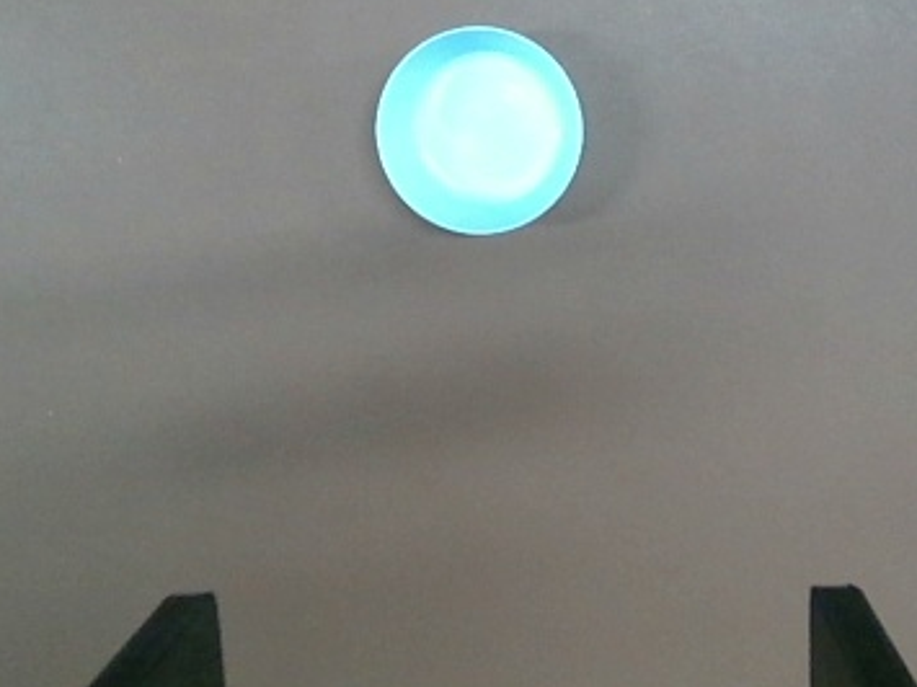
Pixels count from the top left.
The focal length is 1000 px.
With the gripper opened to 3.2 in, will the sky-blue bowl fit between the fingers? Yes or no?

no

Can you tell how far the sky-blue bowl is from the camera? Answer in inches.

23.5 in

